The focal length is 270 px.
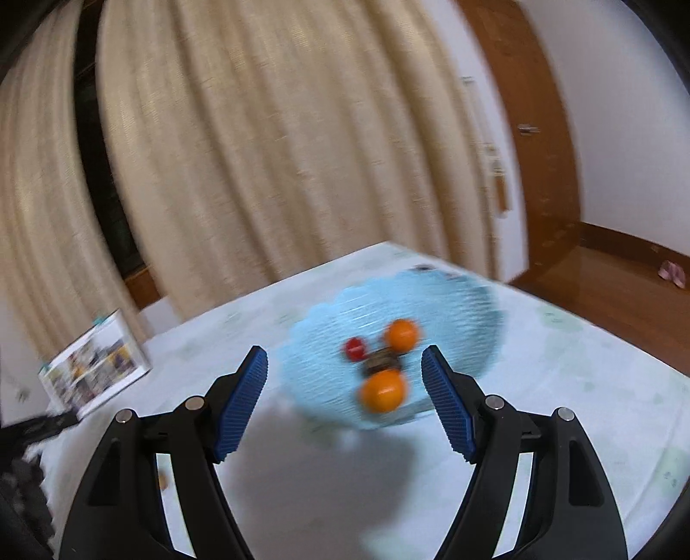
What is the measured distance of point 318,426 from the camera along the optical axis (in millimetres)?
222

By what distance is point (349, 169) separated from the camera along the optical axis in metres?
0.795

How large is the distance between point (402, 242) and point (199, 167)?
0.689 m

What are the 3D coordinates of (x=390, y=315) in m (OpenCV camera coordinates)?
(0.059, 0.040, 0.322)

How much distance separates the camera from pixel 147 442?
0.180 feet

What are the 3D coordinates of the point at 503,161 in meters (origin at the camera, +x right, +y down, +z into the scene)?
(0.804, -0.606, 1.042)

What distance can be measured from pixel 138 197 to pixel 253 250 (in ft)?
1.328

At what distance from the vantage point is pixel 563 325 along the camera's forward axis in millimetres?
209

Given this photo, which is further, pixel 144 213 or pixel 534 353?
pixel 144 213

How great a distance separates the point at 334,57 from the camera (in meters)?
0.592

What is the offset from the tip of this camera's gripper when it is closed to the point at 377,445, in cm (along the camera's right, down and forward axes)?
(2.8, 9.5, 5.5)

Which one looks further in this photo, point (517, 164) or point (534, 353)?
point (517, 164)

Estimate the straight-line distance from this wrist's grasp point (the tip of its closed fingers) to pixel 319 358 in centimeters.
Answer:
16.1

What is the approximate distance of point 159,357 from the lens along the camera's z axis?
1.501 feet

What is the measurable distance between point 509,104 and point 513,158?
1.066 ft

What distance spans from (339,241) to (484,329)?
1.947 feet

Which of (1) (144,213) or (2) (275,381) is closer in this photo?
(2) (275,381)

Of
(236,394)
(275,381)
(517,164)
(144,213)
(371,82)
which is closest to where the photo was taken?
(236,394)

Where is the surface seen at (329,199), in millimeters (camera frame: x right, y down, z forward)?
(-38, -264, 813)

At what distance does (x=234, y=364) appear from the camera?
1.183ft

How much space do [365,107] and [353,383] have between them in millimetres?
773

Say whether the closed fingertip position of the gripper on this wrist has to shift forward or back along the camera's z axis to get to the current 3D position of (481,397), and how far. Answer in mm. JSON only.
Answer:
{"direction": "back", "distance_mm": 55}

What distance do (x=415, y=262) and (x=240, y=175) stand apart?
0.476 m

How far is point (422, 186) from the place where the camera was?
0.799m

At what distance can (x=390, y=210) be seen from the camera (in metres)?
0.814

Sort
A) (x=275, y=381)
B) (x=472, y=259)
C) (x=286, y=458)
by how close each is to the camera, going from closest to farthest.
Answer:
(x=286, y=458), (x=275, y=381), (x=472, y=259)

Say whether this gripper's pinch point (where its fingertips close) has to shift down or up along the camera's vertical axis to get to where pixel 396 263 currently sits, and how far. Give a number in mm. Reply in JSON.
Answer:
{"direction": "up", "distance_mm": 74}
